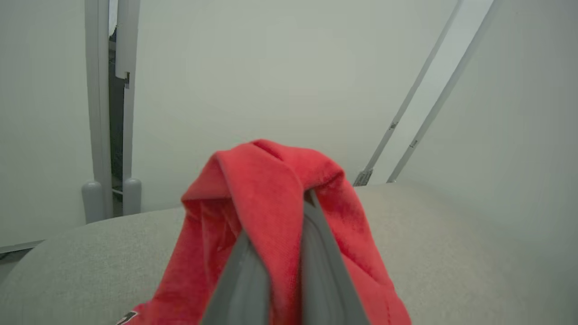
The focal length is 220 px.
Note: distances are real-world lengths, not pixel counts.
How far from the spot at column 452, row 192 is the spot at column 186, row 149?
~97.7 centimetres

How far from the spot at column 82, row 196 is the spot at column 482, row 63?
~128.9 centimetres

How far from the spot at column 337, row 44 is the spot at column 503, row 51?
~60.7 centimetres

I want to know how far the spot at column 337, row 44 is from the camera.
Around 62.9 centimetres.

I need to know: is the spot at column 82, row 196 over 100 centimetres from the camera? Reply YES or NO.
NO.

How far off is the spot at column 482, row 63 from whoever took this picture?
Roughly 76.7 centimetres.

